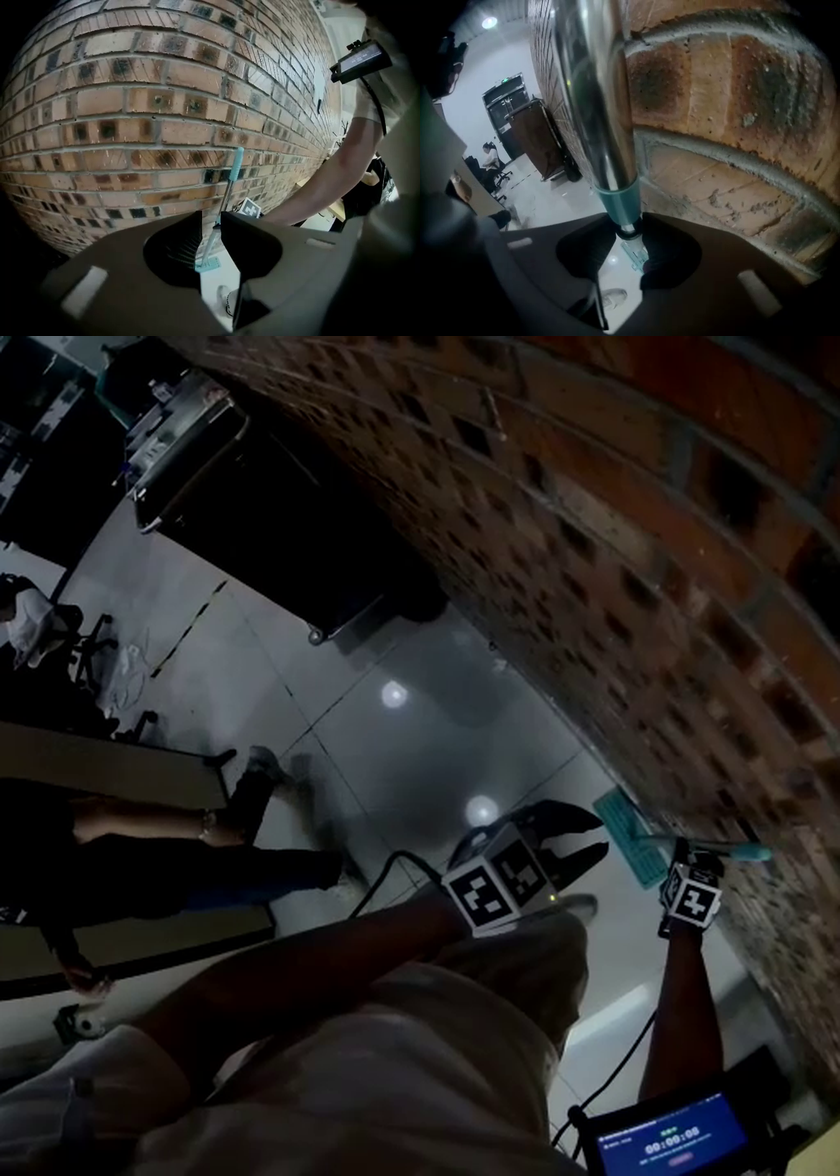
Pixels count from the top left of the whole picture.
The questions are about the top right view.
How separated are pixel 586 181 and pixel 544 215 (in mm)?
771

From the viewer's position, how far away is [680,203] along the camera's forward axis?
88 mm

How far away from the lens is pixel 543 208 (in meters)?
1.047

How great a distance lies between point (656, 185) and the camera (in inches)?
4.10

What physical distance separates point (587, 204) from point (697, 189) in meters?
1.193

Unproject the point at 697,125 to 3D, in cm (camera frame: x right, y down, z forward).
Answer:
(3.5, -2.0, 4.4)

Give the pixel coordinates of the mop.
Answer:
[591, 92]

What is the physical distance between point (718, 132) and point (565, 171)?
143.2 cm

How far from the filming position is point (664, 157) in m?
0.074

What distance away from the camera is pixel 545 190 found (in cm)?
120.8

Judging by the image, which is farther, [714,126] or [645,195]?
[645,195]

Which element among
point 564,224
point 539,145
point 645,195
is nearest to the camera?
point 564,224

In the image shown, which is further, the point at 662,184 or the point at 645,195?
the point at 645,195

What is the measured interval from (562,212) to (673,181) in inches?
54.82

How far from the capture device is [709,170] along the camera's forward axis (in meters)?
0.051

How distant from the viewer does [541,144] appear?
912 mm

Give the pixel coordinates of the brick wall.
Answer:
[735, 99]

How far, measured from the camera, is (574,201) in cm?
107.6

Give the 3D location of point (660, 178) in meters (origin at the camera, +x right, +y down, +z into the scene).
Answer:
(0.029, 0.013, 0.092)
